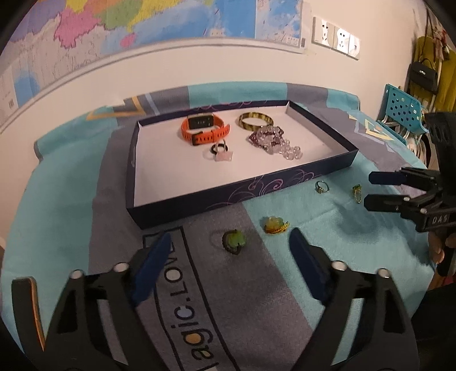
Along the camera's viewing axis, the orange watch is 10 in out.
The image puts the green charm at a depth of 5 in.
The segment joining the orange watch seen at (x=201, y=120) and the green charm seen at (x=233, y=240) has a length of 8 in.
